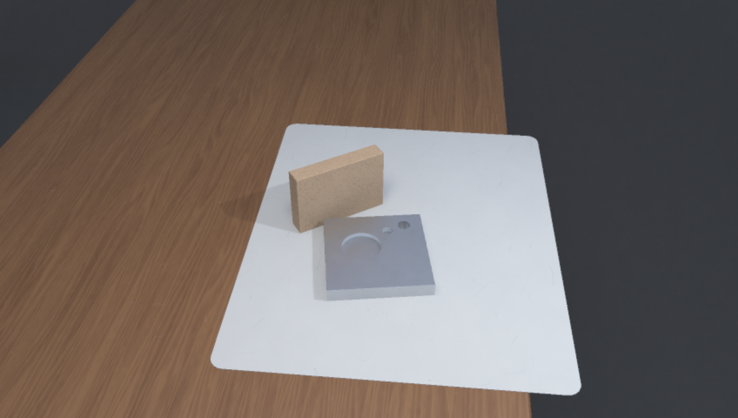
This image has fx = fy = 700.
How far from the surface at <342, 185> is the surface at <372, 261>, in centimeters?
10.6
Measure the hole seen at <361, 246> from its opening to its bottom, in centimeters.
0.5
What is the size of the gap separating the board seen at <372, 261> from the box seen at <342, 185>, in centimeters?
0.5
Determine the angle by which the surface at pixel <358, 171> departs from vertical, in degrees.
0
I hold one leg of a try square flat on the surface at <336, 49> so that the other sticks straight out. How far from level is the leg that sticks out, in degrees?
90
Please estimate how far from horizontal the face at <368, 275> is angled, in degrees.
0
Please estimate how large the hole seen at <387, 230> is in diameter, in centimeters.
1.3
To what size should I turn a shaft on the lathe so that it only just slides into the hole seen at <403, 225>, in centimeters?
1.5
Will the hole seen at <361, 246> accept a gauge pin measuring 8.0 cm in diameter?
No.
